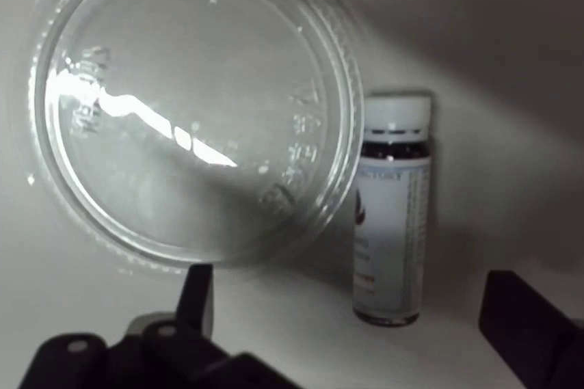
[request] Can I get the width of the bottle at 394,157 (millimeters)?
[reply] 24 mm
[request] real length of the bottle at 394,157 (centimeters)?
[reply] 8.0 cm
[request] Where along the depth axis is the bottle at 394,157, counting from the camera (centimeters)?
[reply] 16.7 cm
